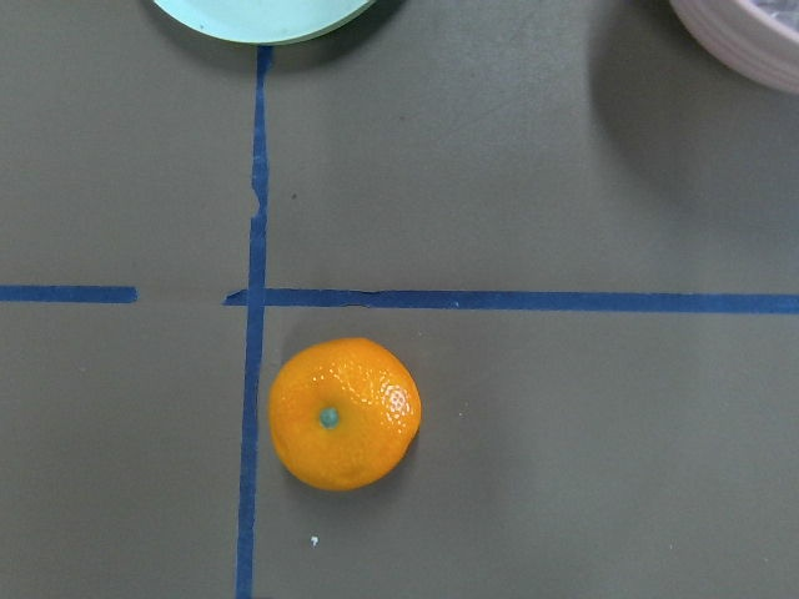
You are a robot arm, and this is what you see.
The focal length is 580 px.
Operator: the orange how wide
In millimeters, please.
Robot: Best guess: 72 mm.
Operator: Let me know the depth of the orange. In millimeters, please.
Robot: Depth: 265 mm.
